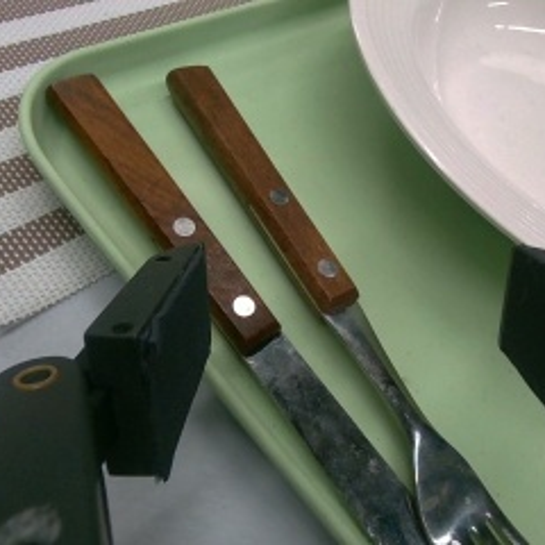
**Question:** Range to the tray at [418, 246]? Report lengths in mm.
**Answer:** Around 170 mm.

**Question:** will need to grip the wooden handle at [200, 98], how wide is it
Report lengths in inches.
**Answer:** Around 0.6 in.

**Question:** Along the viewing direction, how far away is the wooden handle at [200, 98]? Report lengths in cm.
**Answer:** Around 16.2 cm.

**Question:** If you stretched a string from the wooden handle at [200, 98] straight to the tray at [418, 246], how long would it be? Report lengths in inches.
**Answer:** Around 3.5 in.

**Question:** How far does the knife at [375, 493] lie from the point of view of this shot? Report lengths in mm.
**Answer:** Around 121 mm.

